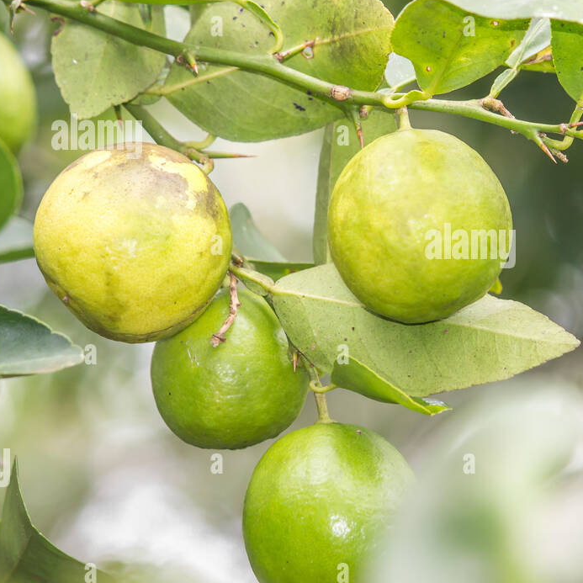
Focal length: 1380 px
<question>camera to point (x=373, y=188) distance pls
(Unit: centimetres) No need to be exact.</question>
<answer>30 cm</answer>
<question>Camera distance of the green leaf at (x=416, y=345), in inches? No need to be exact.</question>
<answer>13 in</answer>
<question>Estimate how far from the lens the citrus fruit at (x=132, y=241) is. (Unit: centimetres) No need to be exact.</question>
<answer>31 cm</answer>
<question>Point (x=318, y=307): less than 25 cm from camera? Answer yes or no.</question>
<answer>no</answer>
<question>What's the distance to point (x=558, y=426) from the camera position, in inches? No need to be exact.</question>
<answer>7 in</answer>
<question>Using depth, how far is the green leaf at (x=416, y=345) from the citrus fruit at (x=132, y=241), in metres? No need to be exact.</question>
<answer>0.07 m</answer>
